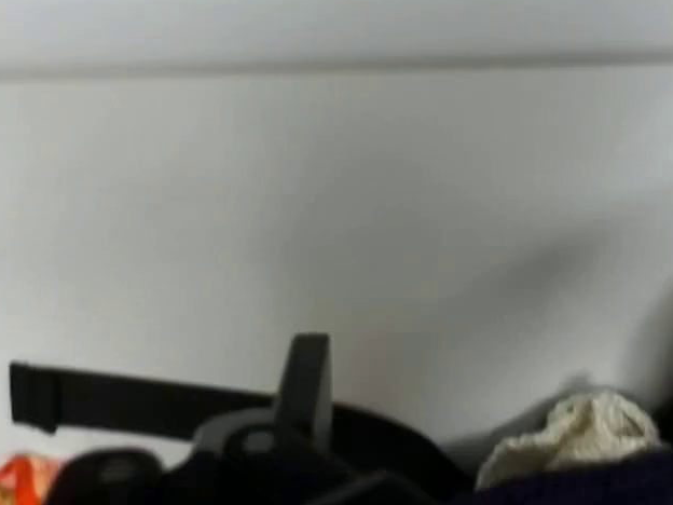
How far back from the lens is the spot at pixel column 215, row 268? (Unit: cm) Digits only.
32.0

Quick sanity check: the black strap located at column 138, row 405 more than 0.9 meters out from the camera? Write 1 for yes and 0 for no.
0

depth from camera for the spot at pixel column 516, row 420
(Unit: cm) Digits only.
37.4

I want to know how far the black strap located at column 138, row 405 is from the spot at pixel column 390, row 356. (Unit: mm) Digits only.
118

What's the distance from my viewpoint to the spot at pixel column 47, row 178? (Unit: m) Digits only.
0.295

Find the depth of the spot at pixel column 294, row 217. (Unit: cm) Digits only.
30.4

